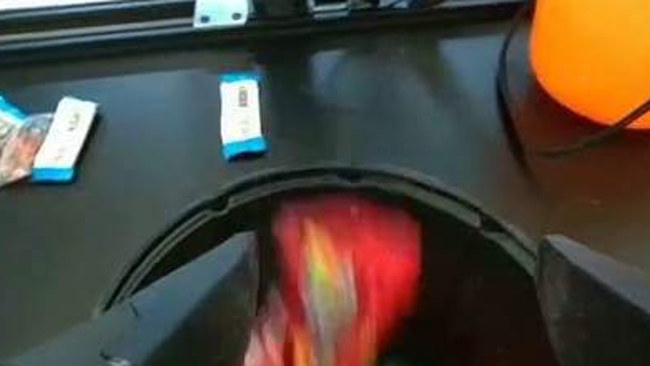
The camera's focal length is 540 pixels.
**Question:** The red candy located at (x=333, y=278) is how far from the surface at (x=529, y=90)?
Options: 29.7 centimetres | 19.8 centimetres
**Answer:** 29.7 centimetres

**Question:** The surface at (x=461, y=306) is how far from the surface at (x=404, y=85)?
Options: 12.5 centimetres | 2.9 centimetres | 25.8 centimetres | 6.0 centimetres
**Answer:** 25.8 centimetres

**Question:** The surface at (x=130, y=125) is how far from the surface at (x=20, y=300)?
Options: 77.0 centimetres | 35.4 centimetres | 167.3 centimetres | 16.3 centimetres
**Answer:** 16.3 centimetres

**Question:** The surface at (x=73, y=228) is how far from the surface at (x=105, y=133)?
Options: 9.5 centimetres | 4.9 centimetres
**Answer:** 9.5 centimetres

**Question:** What's the camera's distance to the surface at (x=529, y=90)?
Options: 166.6 centimetres | 45.6 centimetres | 87.2 centimetres
**Answer:** 45.6 centimetres

**Question:** Which sits closer to the camera, the surface at (x=461, y=306) or the surface at (x=130, y=125), in this frame?
Options: the surface at (x=461, y=306) | the surface at (x=130, y=125)
**Answer:** the surface at (x=461, y=306)

**Question:** What's the range from the camera to the red candy located at (x=333, y=278)?
Options: 24.8 centimetres | 38.3 centimetres
**Answer:** 24.8 centimetres

